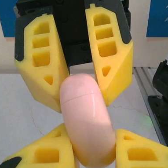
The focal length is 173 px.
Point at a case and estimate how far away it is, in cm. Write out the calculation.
Location: (87, 122)
Edges: (66, 128), (108, 114)
Size in pixels = √((108 − 66)² + (128 − 114)²) = 44 px
Physical size ≈ 1.9 cm
Depth = focal length × physical size / size in pixels = 173 × 1.9 / 44 = 7.5 cm
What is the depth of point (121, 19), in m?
0.112
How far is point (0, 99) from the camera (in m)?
0.515
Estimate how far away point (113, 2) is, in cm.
12.0
